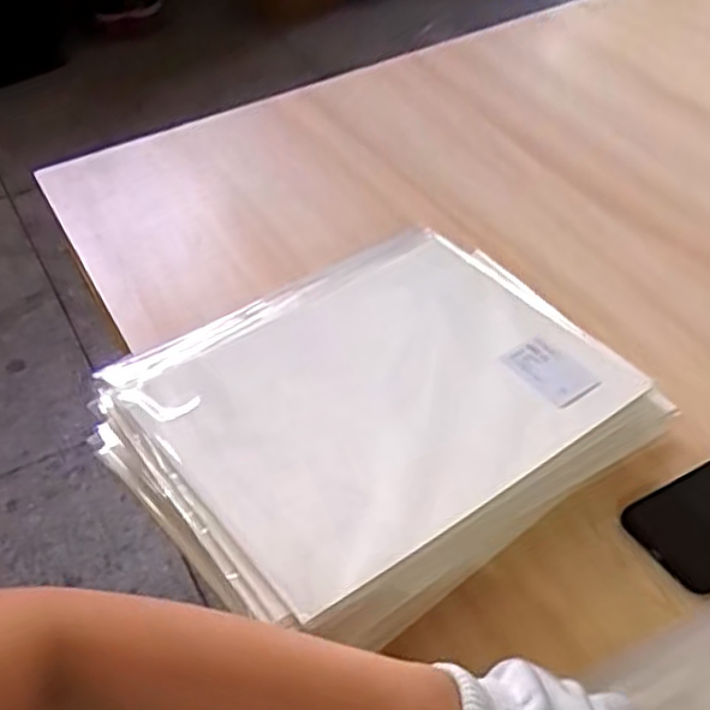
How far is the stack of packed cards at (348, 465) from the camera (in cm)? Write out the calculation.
Edge pixels: (189, 565), (540, 295)
Real size ≈ 31.6 cm
Apparent size = √((540 − 189)² + (565 − 295)²) = 443 px
Focal length ≈ 820 px
Depth = focal length × real size ÷ apparent size = 820 × 31.6 ÷ 443 = 58.5 cm
